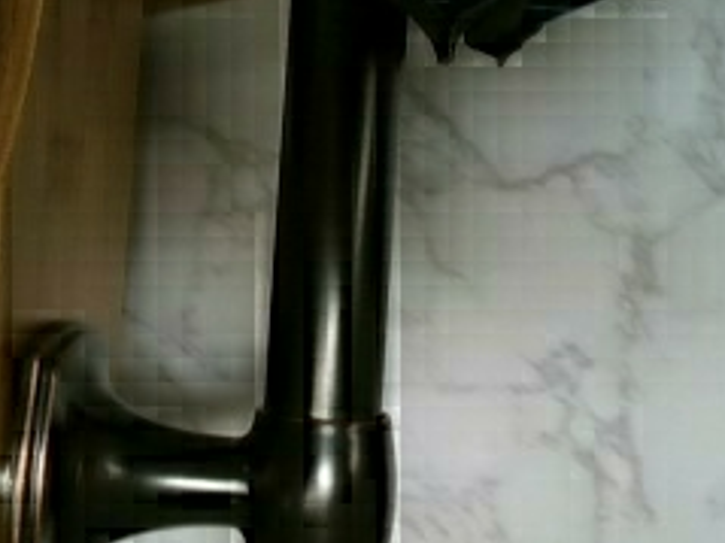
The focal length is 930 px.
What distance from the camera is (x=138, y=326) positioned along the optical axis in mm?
243

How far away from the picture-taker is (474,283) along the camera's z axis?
0.804 ft

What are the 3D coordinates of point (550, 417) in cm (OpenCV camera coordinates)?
(4.8, 3.7, 24.6)

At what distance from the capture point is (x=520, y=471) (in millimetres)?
246

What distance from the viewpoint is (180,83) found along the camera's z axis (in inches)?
9.53

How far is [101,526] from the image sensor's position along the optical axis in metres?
0.137

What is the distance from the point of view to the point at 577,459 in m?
0.247

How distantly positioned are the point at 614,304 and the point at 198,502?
0.465 feet

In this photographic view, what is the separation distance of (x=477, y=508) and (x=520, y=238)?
7.0 centimetres

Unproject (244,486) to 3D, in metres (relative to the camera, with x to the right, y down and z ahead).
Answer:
(-0.018, 0.032, 0.140)

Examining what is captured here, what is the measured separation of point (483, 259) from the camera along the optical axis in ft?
0.804

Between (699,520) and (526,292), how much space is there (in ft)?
0.234

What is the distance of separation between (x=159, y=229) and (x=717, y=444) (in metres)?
0.153

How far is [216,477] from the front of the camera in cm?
14.0

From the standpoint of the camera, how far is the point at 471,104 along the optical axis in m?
0.244

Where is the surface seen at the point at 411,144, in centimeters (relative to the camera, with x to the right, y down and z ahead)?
(1.3, -3.3, 24.4)

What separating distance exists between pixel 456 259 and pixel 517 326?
23 millimetres

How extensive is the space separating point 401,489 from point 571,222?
81mm
